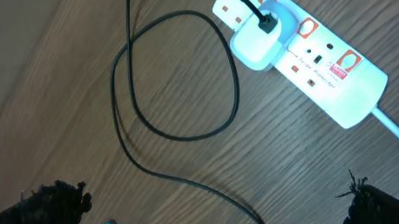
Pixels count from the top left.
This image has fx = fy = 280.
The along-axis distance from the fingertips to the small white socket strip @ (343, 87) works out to 185 mm.
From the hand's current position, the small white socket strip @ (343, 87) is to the right.
